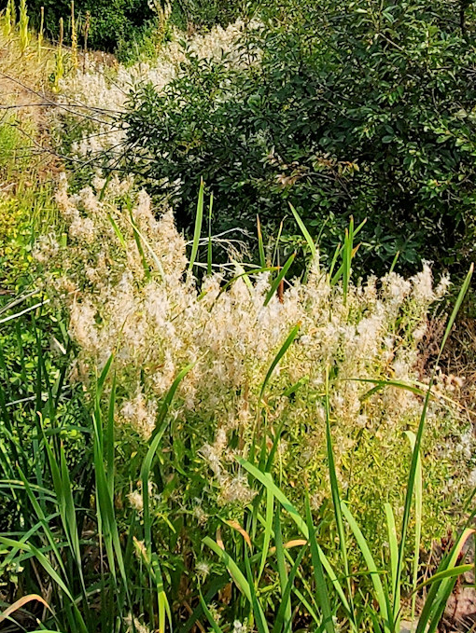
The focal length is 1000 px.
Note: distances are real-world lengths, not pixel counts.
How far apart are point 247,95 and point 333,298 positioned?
1.87 m

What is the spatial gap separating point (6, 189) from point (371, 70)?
1.93 meters

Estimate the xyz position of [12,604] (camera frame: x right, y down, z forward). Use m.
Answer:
(-0.50, 0.63, 2.24)

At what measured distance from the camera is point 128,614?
217cm

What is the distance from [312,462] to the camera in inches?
87.3

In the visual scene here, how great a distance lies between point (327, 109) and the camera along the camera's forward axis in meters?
4.10

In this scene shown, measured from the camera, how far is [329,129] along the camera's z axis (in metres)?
4.10

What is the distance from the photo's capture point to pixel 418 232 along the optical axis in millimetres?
3988

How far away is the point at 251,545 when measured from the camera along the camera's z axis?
7.08 ft

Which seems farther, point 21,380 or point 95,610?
point 21,380

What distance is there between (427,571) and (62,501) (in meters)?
1.01

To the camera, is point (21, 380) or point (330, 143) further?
point (330, 143)

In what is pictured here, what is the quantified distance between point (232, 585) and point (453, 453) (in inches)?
25.6

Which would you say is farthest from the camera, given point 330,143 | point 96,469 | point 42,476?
point 330,143

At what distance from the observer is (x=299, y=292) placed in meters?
2.56

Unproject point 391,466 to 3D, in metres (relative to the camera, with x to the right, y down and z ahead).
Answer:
(0.33, 0.32, 2.30)

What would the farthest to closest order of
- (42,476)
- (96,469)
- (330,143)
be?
(330,143)
(42,476)
(96,469)

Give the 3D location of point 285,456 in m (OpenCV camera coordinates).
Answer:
(0.10, 0.30, 2.25)

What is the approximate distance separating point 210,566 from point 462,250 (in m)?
2.11

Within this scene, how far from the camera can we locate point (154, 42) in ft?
24.9

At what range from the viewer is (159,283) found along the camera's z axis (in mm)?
2452

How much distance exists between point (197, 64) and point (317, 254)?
2.25 m

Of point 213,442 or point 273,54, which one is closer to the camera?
point 213,442
